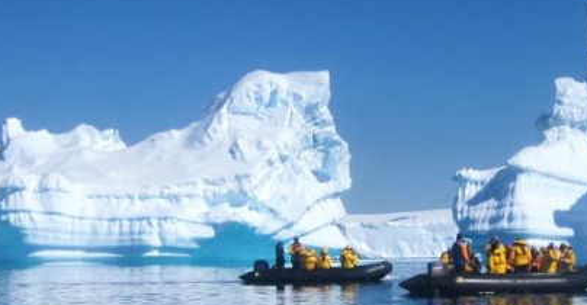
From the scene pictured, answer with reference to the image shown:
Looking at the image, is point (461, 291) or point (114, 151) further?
point (114, 151)

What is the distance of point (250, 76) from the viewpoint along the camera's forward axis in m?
58.1

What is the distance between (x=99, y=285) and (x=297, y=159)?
24.2 meters

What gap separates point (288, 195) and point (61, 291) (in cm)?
2560

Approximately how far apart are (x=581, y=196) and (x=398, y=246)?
30.1 meters

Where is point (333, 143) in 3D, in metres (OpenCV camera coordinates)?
(1.89, -0.44, 58.00)

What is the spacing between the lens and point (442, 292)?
22624 millimetres

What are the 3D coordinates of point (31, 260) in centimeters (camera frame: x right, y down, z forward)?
(-1153, 477, 5429)

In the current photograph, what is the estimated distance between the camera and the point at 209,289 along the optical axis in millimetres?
28903

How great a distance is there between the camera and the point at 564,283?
22974 millimetres

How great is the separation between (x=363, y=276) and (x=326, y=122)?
29657 millimetres

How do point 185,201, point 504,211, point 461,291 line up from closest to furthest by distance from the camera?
point 461,291 → point 504,211 → point 185,201

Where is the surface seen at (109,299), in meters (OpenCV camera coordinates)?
(-3.66, 2.94, 24.51)

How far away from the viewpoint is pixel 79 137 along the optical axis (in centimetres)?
6652

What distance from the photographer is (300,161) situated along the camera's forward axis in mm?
56274

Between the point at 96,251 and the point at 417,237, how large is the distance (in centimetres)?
2602

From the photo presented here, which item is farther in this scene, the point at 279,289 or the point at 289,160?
the point at 289,160

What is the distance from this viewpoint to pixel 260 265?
1162 inches

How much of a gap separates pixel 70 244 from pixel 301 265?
25883 millimetres

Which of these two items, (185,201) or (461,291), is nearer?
(461,291)

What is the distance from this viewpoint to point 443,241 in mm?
73364

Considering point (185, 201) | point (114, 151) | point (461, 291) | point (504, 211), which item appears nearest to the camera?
point (461, 291)

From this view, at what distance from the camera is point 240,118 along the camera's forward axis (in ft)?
188
